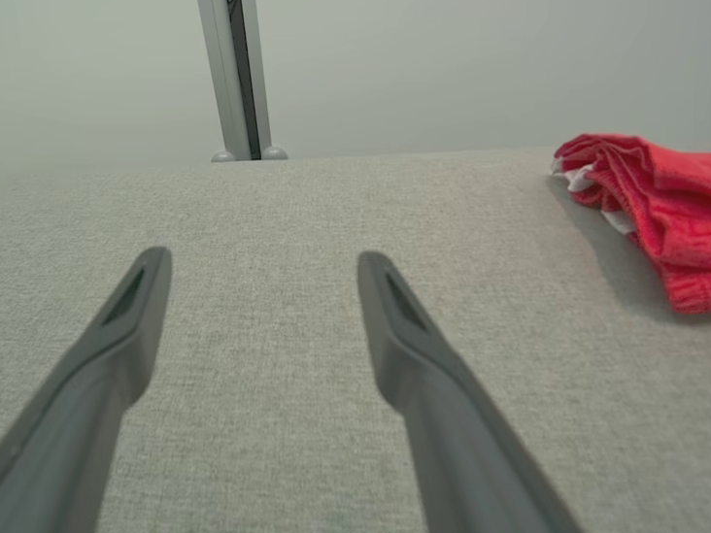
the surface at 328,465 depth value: 17 cm
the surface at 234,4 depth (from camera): 58 cm
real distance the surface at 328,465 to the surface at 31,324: 17 cm
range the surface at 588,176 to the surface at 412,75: 40 cm
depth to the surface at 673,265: 22 cm
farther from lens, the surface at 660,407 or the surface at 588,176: the surface at 588,176
